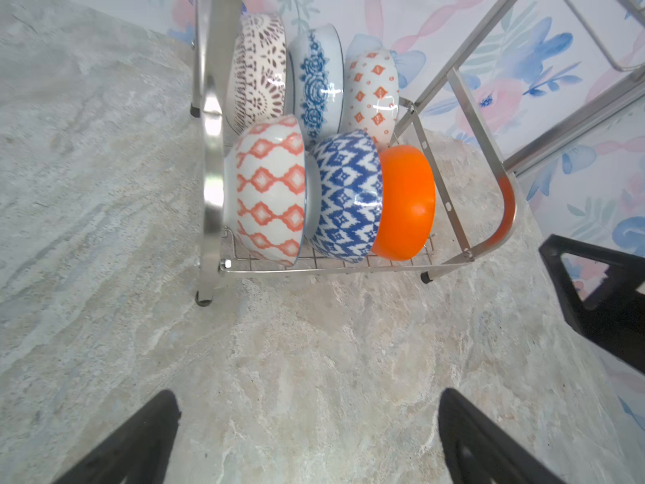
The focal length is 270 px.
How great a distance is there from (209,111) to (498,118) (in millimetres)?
667

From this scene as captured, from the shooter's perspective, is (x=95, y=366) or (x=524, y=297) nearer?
(x=95, y=366)

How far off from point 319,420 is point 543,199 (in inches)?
30.09

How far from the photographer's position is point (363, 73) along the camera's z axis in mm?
284

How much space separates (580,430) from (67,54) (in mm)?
835

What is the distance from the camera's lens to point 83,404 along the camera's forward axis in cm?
18.9

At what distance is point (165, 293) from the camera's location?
0.242m

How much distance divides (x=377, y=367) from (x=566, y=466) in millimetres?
325

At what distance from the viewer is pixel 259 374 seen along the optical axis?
252 mm

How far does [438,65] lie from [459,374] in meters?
0.471

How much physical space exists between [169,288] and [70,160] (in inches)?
5.94

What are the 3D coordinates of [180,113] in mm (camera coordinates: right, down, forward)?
(-175, -147, 325)

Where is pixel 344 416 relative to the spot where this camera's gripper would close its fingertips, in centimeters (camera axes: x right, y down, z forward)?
(2.6, 11.4, 18.0)

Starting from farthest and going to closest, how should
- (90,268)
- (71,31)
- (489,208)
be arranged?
(489,208), (71,31), (90,268)

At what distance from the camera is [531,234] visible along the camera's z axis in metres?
0.610

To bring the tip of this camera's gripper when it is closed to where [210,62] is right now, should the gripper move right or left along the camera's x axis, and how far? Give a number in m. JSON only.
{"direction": "left", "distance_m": 0.051}

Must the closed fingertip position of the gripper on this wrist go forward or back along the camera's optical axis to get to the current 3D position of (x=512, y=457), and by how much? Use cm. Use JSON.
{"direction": "back", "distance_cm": 2.9}

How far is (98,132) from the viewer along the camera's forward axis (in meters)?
0.270

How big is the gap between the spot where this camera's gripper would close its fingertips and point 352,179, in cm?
15.0

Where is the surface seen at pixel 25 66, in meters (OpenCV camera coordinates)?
(-0.303, -0.168, 0.263)

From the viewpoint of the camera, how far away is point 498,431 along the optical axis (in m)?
0.074

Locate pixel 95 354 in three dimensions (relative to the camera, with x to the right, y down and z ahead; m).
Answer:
(-0.179, 0.083, 0.203)

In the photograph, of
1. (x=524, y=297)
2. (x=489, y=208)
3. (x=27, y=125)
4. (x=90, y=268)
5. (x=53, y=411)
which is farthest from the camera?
(x=489, y=208)

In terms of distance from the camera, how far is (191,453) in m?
0.207

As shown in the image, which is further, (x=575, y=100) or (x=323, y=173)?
(x=575, y=100)

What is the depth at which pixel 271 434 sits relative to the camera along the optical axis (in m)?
0.238

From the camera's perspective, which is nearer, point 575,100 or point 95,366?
point 95,366
